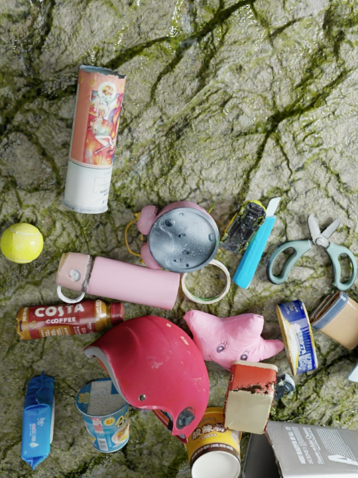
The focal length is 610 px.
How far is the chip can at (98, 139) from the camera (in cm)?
93.0
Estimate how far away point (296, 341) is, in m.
1.10
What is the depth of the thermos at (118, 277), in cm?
103.1
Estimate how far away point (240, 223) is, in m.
1.03
